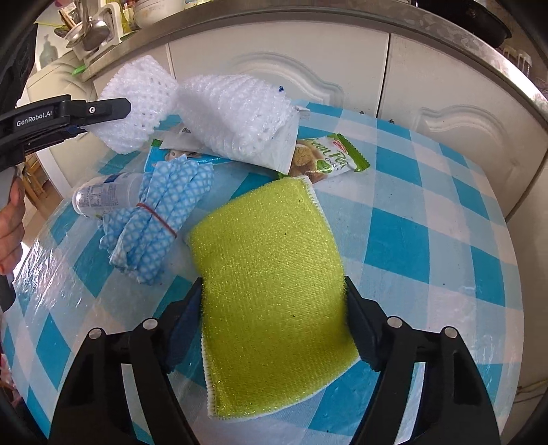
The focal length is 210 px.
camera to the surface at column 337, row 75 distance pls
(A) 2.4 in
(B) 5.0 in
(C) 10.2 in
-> (C) 10.2 in
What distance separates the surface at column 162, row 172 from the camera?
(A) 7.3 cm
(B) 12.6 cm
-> (B) 12.6 cm
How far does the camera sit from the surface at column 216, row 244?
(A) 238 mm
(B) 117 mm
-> (B) 117 mm
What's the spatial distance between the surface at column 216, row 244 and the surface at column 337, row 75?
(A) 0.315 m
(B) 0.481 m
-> (A) 0.315 m
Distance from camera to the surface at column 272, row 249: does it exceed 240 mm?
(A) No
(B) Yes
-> (A) No
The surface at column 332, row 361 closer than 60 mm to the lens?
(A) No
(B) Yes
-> (A) No
